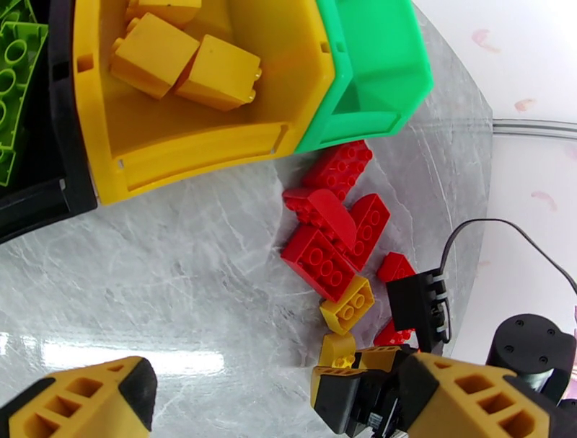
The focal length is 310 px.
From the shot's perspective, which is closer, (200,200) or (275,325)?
(200,200)

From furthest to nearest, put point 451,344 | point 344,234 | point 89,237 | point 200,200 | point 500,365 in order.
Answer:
1. point 451,344
2. point 344,234
3. point 200,200
4. point 89,237
5. point 500,365

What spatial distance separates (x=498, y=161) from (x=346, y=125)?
0.603 metres

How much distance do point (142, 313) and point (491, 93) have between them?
69.0 cm

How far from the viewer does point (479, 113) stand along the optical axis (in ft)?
1.536

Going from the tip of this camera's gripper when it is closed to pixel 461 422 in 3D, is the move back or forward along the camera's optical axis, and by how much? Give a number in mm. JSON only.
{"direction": "back", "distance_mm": 40}

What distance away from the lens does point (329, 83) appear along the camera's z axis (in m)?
0.143

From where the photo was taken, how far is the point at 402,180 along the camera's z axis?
1.038 ft

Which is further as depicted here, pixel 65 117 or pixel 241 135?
pixel 241 135

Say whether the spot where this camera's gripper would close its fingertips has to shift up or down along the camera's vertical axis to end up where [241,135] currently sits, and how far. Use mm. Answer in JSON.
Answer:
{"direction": "up", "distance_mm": 96}

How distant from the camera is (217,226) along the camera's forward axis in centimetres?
20.2

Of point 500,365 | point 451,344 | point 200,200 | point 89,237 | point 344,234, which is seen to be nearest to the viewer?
point 500,365

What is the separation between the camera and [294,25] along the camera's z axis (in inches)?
5.37

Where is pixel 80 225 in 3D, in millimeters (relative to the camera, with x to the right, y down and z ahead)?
(-118, -1, 149)

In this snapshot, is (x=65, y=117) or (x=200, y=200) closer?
(x=65, y=117)

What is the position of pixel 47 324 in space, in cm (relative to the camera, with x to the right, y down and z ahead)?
(-14.8, 6.3, 13.9)

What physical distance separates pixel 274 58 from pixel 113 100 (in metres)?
0.098

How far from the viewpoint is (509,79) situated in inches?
15.11

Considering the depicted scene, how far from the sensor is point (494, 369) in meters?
0.064

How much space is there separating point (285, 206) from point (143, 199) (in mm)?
106

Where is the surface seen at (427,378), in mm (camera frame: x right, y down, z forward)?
(43, 45, 72)

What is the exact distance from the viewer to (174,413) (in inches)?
7.77

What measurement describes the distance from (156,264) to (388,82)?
232 mm

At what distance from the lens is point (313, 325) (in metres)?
0.267

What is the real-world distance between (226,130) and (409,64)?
0.550ft

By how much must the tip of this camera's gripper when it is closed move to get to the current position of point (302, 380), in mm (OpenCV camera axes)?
(20, 105, 182)

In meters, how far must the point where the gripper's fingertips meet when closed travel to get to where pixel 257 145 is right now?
0.124
